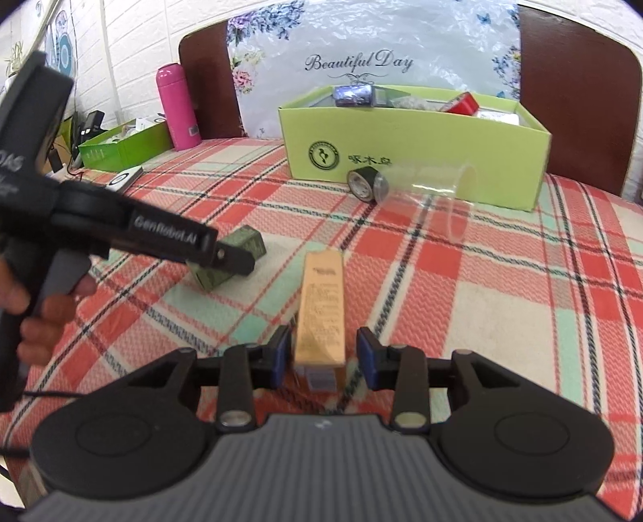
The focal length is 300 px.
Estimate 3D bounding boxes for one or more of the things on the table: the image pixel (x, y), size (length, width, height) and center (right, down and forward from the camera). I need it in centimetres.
1. orange cardboard box: [319, 362]; [7.0, 2.2, 4.6]; [0.1, 3.5, 15.1] cm

